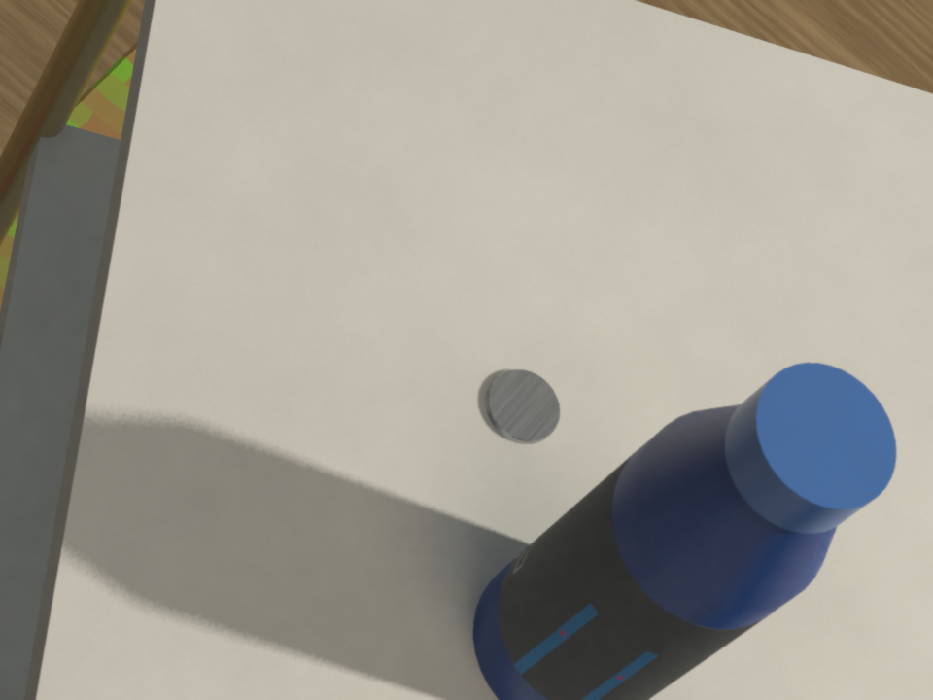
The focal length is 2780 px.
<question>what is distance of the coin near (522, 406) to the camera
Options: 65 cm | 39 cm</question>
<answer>65 cm</answer>
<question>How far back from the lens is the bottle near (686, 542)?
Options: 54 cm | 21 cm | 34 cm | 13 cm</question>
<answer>54 cm</answer>
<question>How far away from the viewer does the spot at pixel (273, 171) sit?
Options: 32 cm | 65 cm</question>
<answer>65 cm</answer>
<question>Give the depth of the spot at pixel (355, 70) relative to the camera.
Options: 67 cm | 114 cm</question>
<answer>67 cm</answer>
